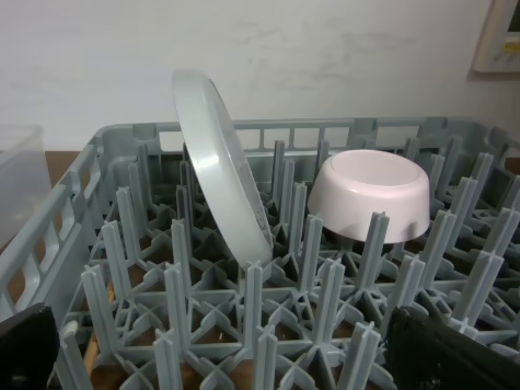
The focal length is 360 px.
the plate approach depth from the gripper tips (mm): 146
